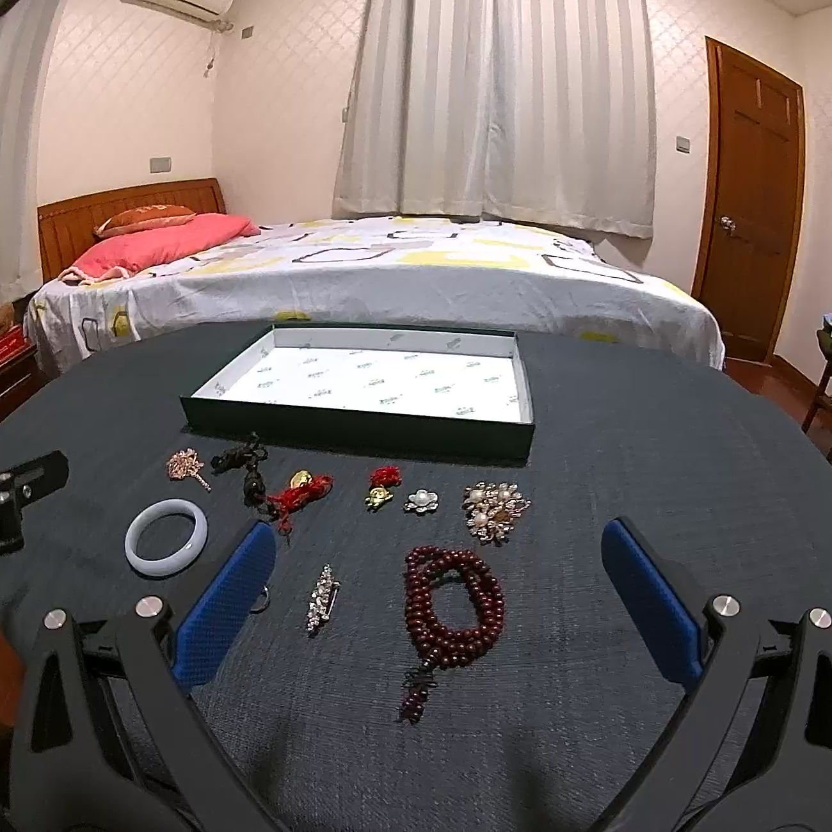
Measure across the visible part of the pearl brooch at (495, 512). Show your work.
Actual span ≈ 4.0 cm
Edge pixels: (495, 543), (496, 484)
Span in the image = sqrt((496 - 495)^2 + (543 - 484)^2) = 59 px
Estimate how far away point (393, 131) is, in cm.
163.3
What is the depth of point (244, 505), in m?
0.26
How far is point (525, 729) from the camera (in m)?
0.14
